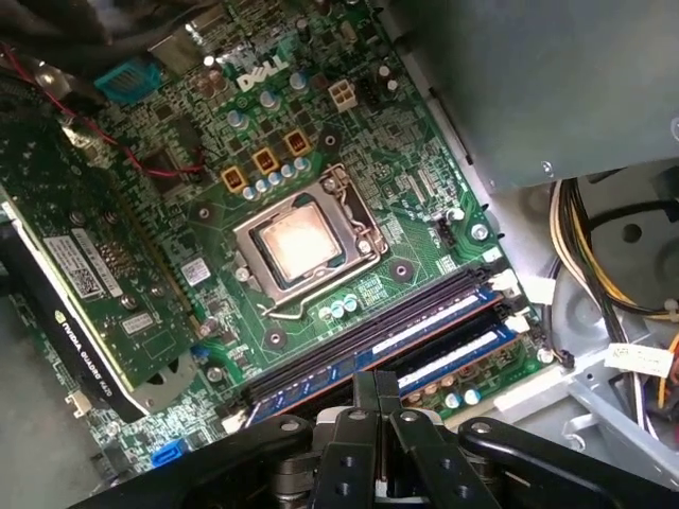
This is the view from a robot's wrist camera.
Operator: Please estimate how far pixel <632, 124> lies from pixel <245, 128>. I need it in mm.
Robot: Approx. 169 millimetres
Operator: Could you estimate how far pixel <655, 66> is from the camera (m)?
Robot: Approx. 0.080 metres
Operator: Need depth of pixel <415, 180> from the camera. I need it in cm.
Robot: Approx. 21.0 centimetres
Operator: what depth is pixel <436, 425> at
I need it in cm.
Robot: Approx. 12.2 centimetres
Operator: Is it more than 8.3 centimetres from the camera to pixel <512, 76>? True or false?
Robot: True
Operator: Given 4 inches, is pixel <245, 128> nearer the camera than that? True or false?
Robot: False
